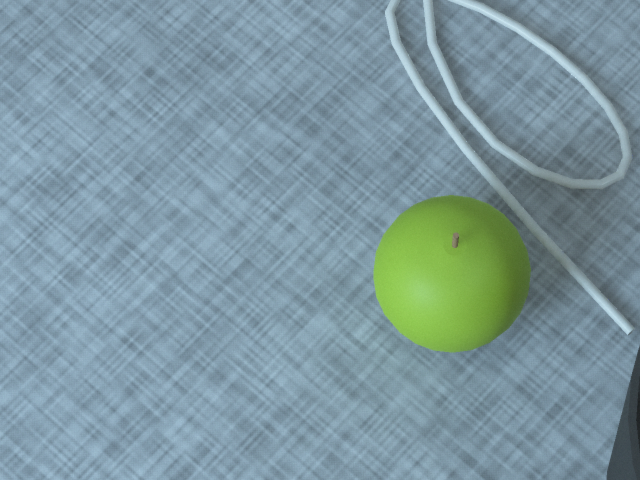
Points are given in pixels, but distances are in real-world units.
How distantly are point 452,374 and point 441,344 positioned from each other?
0.106 ft

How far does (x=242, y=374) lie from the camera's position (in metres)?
0.964

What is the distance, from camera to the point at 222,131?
3.314 feet

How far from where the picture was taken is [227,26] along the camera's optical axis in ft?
3.383

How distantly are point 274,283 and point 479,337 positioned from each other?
0.101 meters

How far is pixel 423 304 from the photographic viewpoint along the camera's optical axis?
922 mm

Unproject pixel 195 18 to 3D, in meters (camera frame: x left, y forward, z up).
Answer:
(0.057, 1.033, 0.101)

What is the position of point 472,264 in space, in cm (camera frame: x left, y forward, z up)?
(-6.2, 91.9, -1.0)

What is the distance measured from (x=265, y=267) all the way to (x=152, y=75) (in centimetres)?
10.7

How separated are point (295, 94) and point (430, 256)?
13.3 centimetres

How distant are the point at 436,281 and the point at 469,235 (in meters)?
0.024

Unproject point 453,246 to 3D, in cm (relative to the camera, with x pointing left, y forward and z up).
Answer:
(-5.4, 91.9, -0.3)

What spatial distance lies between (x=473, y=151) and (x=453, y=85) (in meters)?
0.034

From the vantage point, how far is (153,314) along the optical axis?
38.41 inches

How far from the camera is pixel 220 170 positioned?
1003mm

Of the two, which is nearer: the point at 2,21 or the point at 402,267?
the point at 402,267

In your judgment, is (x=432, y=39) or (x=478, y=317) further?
(x=432, y=39)

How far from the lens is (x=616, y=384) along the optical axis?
3.151 ft

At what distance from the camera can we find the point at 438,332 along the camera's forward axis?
0.927m

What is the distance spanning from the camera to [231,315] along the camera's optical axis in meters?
0.975
